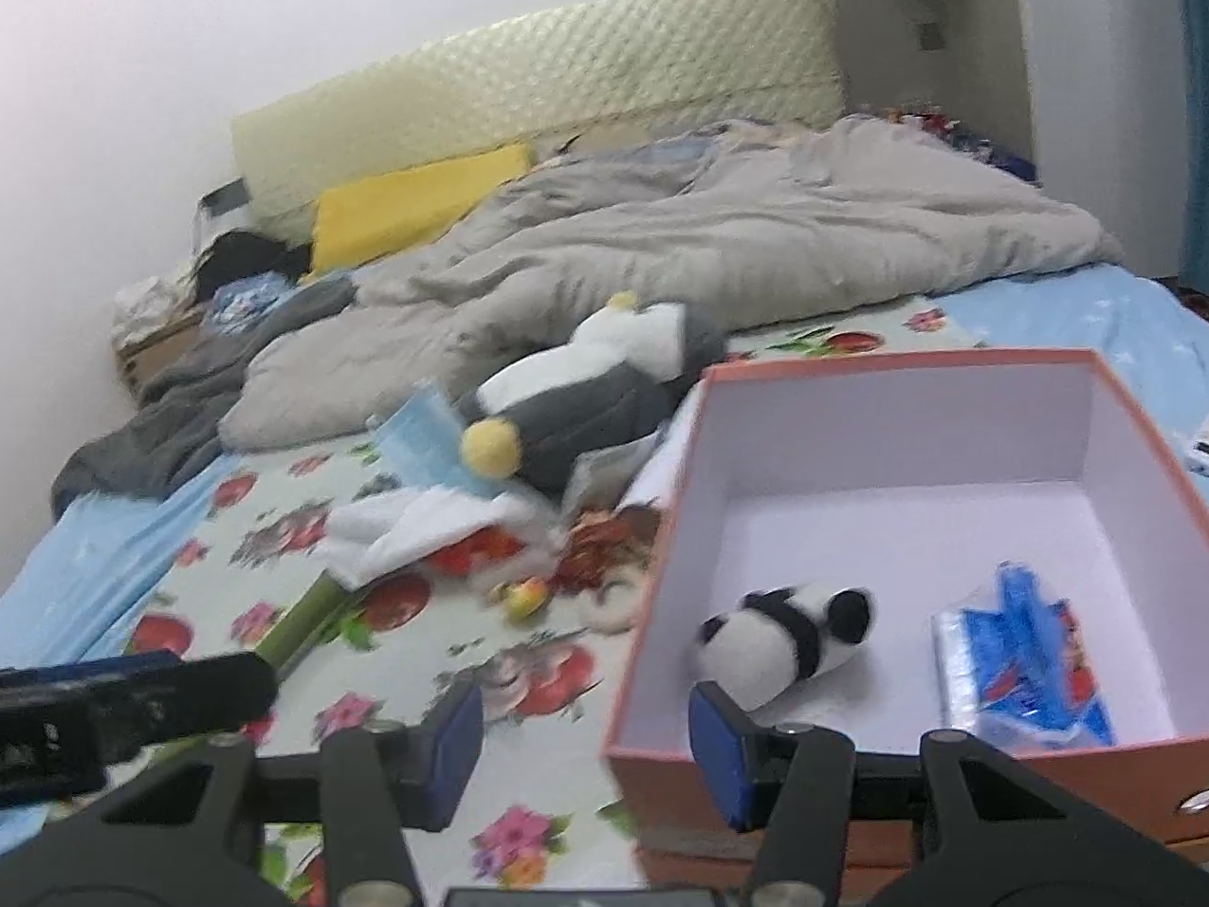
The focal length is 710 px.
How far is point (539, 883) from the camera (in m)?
0.341
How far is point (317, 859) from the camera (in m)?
0.380
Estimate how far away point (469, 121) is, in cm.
177.1
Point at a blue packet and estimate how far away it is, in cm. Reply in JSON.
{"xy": [1017, 680], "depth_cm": 31.4}
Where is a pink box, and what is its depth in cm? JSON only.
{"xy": [896, 474], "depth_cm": 51.2}
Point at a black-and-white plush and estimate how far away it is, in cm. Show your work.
Position in the image: (780, 638)
Endpoints: (701, 678), (865, 592)
Apparent span = √((865 - 701)² + (678 - 592)²) = 185 px
Real span ≈ 10.1 cm
Depth = focal length × real span / apparent span = 710 × 10.1 / 185 = 38.8 cm
